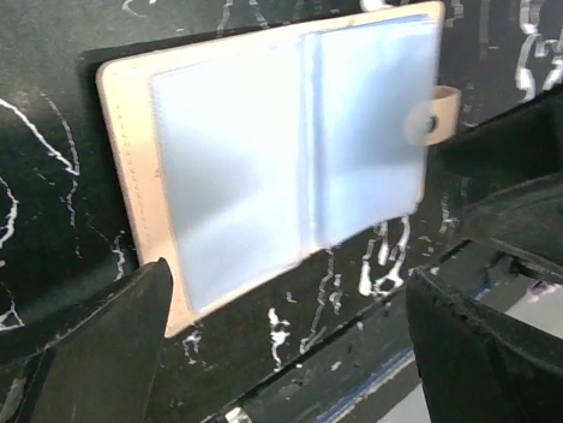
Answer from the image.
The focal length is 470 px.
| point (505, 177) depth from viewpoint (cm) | 22.5 |
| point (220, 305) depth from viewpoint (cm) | 19.5 |
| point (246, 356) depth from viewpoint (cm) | 22.9 |
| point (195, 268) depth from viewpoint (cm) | 17.8 |
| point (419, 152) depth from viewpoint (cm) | 23.5 |
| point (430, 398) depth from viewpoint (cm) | 12.0 |
